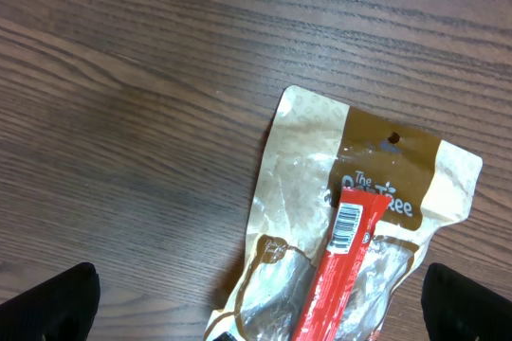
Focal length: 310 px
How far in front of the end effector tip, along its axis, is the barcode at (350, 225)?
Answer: 3.2 inches
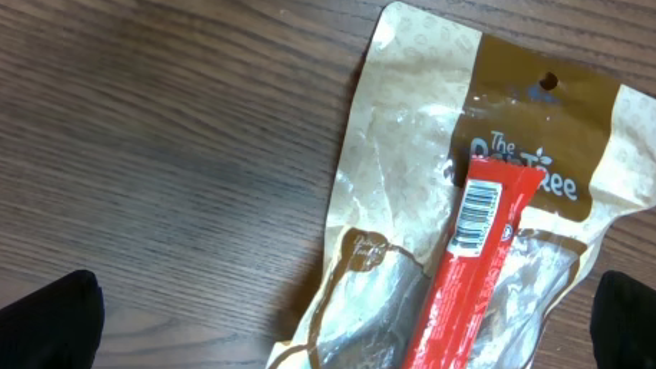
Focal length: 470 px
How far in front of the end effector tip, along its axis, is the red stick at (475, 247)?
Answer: 3.3 inches
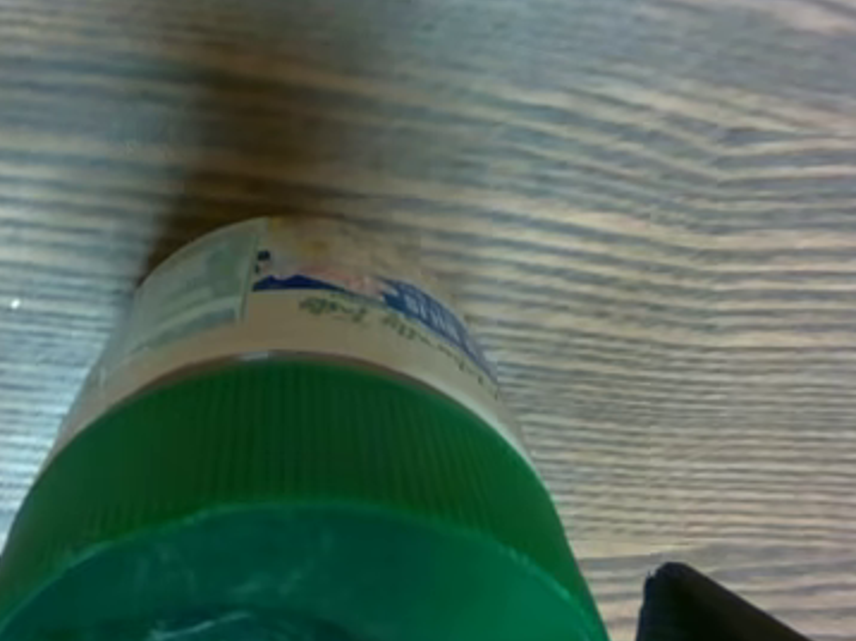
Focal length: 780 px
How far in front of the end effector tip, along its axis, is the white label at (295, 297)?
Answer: 0.6 inches
